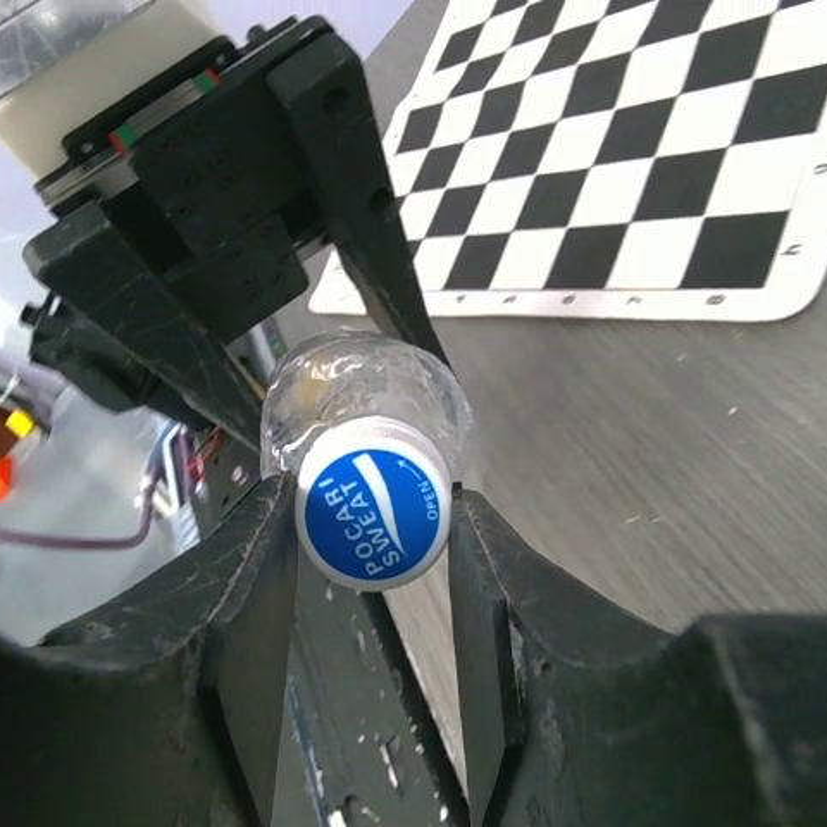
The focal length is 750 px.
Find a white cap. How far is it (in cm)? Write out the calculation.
Position in the image: (371, 516)
Edges: (373, 417), (373, 590)
Size in the image = 590 − 417 = 173 px
Physical size ≈ 3.4 cm
Depth = focal length × physical size ÷ size in the image = 750 × 3.4 ÷ 173 = 14.7 cm
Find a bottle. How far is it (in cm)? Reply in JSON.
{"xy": [391, 395], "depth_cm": 17.7}
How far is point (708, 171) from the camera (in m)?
0.334
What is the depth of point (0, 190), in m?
0.689
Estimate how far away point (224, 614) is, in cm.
8.3
